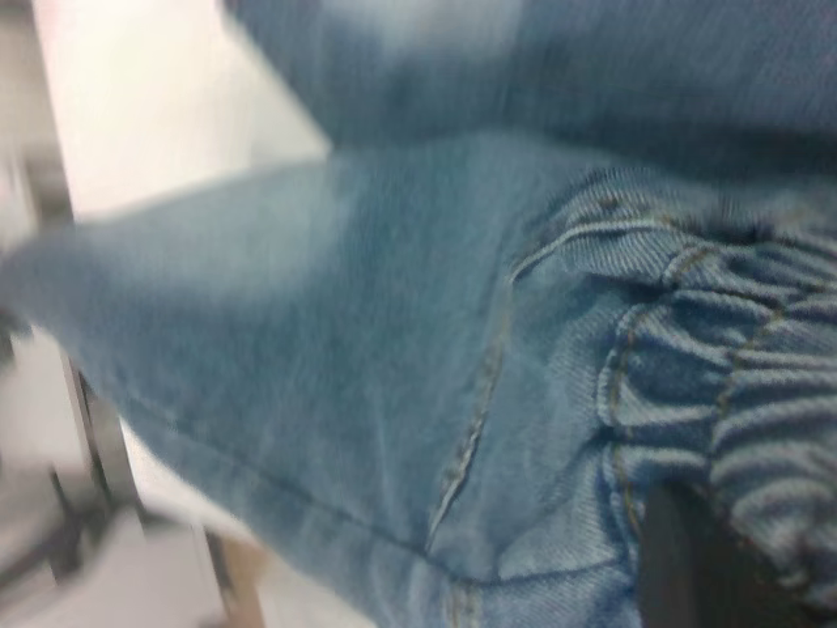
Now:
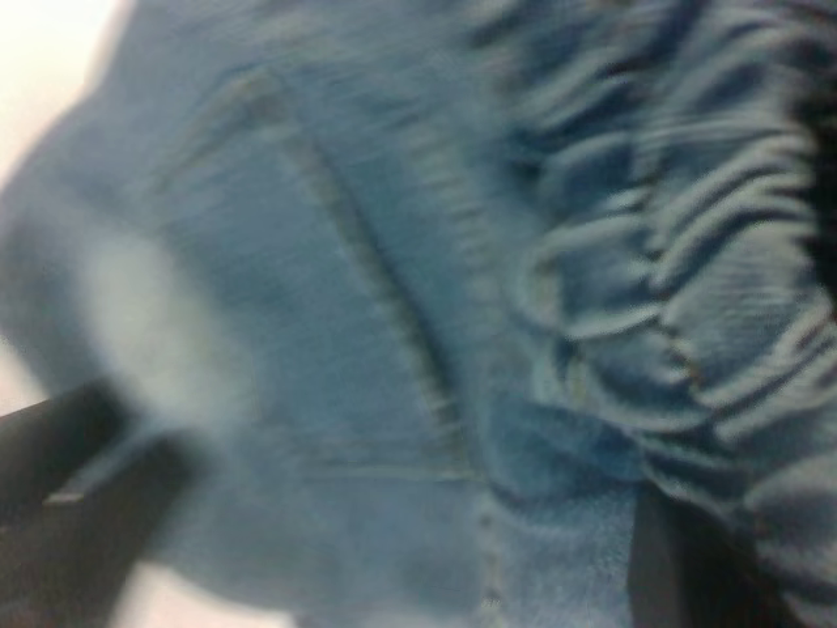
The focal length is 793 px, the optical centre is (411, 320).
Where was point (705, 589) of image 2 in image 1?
on the gripper
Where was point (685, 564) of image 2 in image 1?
on the gripper
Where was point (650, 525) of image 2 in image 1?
on the gripper
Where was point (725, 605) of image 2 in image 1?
on the gripper
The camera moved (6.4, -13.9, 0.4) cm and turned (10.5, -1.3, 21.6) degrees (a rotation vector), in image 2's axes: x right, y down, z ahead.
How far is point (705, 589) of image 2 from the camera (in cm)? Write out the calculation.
In image 1: it moves with the camera, so can't triangulate
Depth ≈ 9.1 cm
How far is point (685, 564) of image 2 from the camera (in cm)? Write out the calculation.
In image 1: it moves with the camera, so can't triangulate
Depth ≈ 9.7 cm
